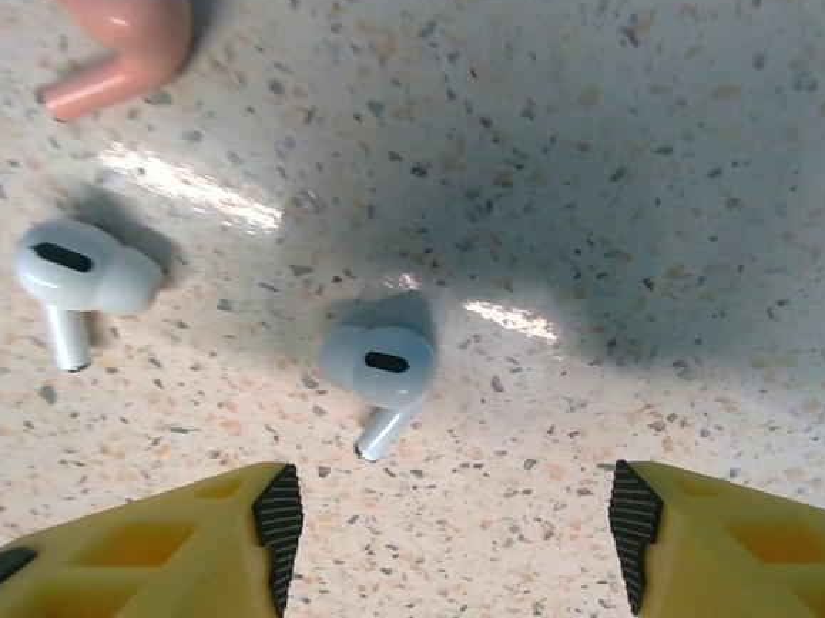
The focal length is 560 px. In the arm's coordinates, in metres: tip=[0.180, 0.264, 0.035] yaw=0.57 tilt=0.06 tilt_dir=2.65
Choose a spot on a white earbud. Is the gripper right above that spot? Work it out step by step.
White earbud: pixel (376, 366)
Where the gripper would land: (457, 399)
Error right in the picture ≈ -0.014 m
Error up in the picture ≈ 0.015 m
Picture right, in the arm's axes = (cos(yaw), sin(yaw)) = (cos(0.57), sin(0.57)) = (0.842, 0.540)
Picture up, in the arm's axes = (-sin(yaw), cos(yaw)) = (-0.540, 0.842)
Move = error right × picture right + error up × picture up = -0.014 × (0.842, 0.540) + 0.015 × (-0.540, 0.842) = (-0.020, 0.005) m
Target = tip + move = (0.180, 0.264) + (-0.020, 0.005) = (0.160, 0.269) m
Distance to move = √((-0.020)² + 0.005²) = 0.021 m
Lined up (within 0.02 m)? 0.021 ≥ 0.02, so no
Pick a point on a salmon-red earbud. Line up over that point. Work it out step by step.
Salmon-red earbud: pixel (117, 13)
Where the gripper would land: (457, 399)
Error right in the picture ≈ -0.045 m
Error up in the picture ≈ 0.073 m
Picture right, in the arm's axes = (cos(yaw), sin(yaw)) = (cos(0.57), sin(0.57)) = (0.842, 0.540)
Picture up, in the arm's axes = (-sin(yaw), cos(yaw)) = (-0.540, 0.842)
Move = error right × picture right + error up × picture up = -0.045 × (0.842, 0.540) + 0.073 × (-0.540, 0.842) = (-0.077, 0.037) m
Target = tip + move = (0.180, 0.264) + (-0.077, 0.037) = (0.103, 0.301) m
Distance to move = √((-0.077)² + 0.037²) = 0.085 m
Lined up before moving (within 0.02 m)? 0.085 ≥ 0.02, so no
